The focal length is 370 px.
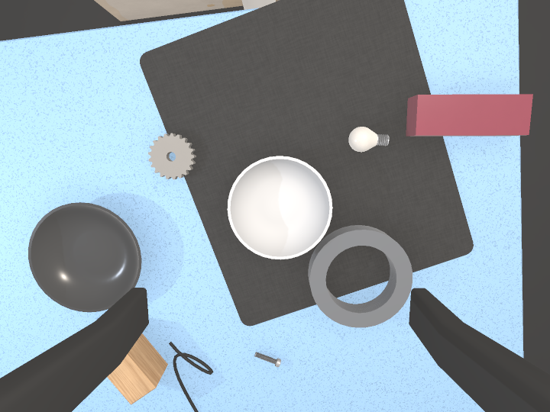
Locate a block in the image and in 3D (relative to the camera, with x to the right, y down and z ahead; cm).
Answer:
(469, 115), at (19.2, -8.9, 36.9)

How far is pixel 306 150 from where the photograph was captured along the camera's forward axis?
0.405m

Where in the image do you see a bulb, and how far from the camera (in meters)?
(366, 139), 0.377 meters

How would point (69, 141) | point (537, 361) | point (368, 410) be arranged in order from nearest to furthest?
point (69, 141) < point (368, 410) < point (537, 361)

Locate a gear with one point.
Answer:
(163, 154)

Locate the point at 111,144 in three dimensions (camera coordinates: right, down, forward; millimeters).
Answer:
(-178, -67, 408)

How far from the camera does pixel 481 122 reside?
1.214 feet

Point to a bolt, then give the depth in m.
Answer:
[269, 359], 0.439 m

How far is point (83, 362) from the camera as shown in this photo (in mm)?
105

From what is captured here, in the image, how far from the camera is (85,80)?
398mm

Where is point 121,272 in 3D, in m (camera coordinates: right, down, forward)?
(-0.174, 0.076, 0.425)

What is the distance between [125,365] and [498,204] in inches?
17.41

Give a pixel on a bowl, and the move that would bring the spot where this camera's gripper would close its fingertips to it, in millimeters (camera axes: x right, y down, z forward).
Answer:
(279, 207), offset (4, -38, 265)

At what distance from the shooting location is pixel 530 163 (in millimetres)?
1233

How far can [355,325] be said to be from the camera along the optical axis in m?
0.410

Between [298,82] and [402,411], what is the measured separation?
407mm

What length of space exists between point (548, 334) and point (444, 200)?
4.230ft

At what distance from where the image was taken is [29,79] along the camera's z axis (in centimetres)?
39.9

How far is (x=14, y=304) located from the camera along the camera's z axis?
0.438 metres

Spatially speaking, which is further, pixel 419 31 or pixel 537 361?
pixel 537 361

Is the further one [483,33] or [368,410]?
[368,410]

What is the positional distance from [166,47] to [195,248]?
21.8cm
